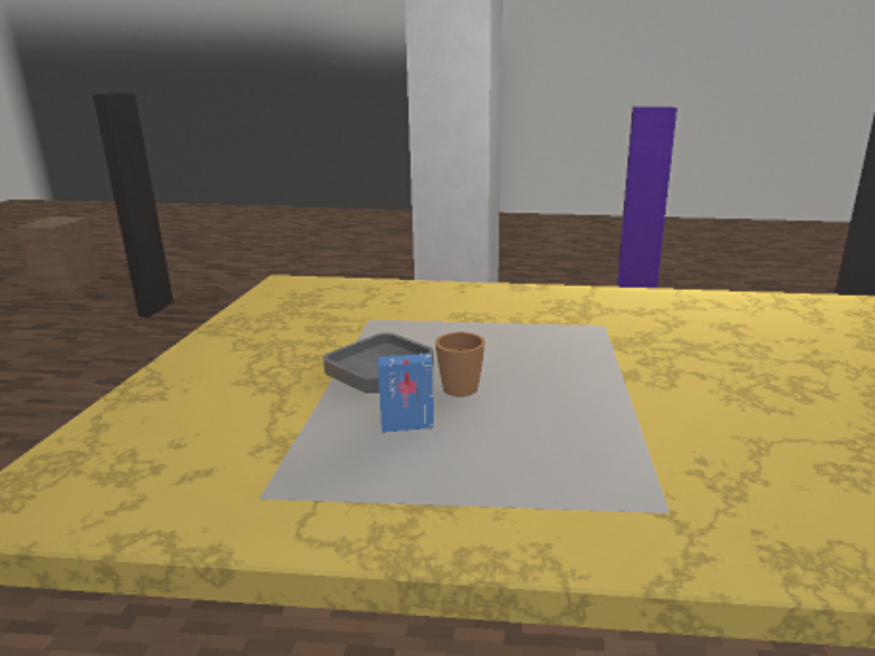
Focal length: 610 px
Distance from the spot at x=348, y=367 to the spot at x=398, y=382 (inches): 5
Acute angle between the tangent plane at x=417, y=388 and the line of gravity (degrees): 0
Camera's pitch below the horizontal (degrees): 22
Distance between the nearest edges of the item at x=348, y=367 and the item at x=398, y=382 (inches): 2
